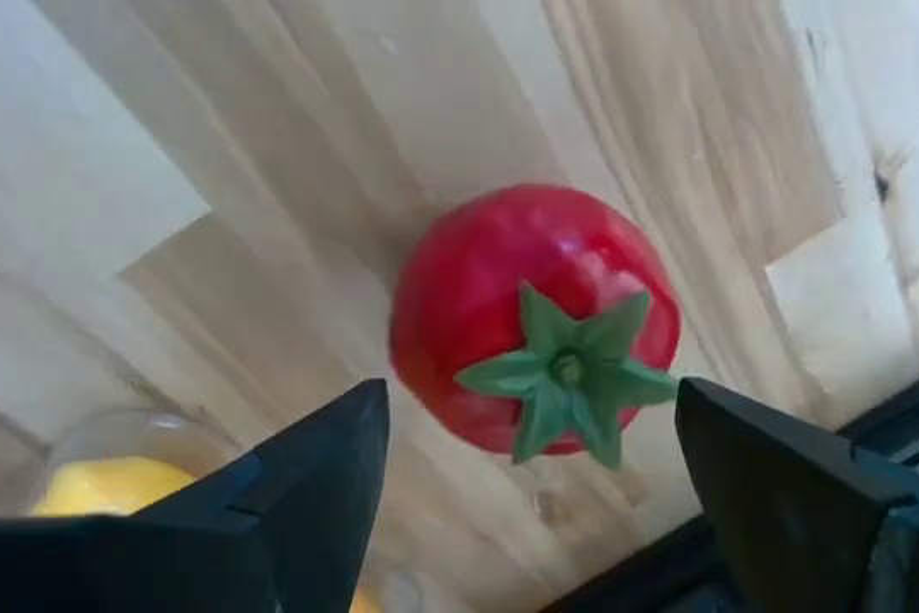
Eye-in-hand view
Toward which side of the frame must the tomato at 535,324 be moved to get to the yellow lemon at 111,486? Say left or right. Answer in JSON.
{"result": "left"}
Is the tomato at 535,324 narrower than 3 centimeters or not? Answer in JSON.
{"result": false}
With respect to the picture, does the yellow lemon head down or up to reach the tomato at 535,324? Answer in JSON.
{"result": "up"}
